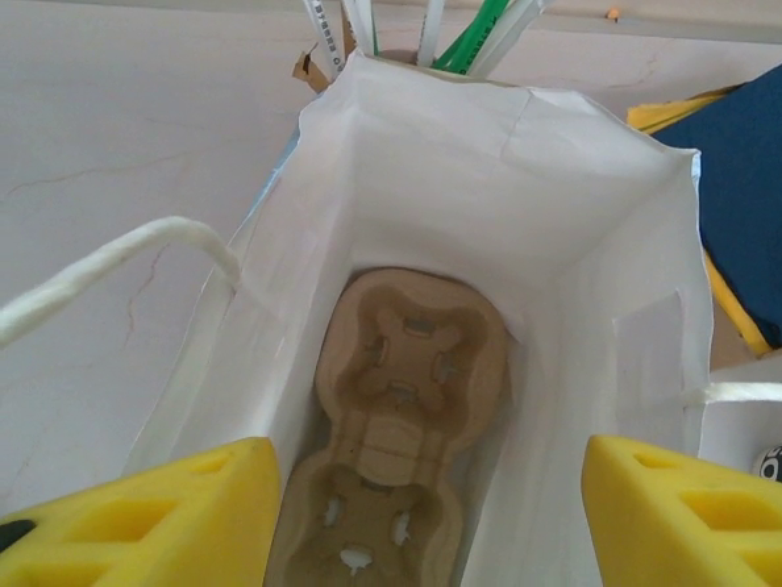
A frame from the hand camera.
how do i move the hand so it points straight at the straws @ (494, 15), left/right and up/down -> 0.037 m right, 0.076 m up
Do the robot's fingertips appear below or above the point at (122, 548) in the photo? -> above
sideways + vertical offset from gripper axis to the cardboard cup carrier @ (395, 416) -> 0.019 m left, 0.143 m down
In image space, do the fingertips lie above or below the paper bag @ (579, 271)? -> below
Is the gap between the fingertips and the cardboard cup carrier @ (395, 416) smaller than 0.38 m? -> yes
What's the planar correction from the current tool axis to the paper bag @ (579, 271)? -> 0.068 m right, 0.030 m down
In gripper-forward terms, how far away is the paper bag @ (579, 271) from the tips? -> 0.141 m
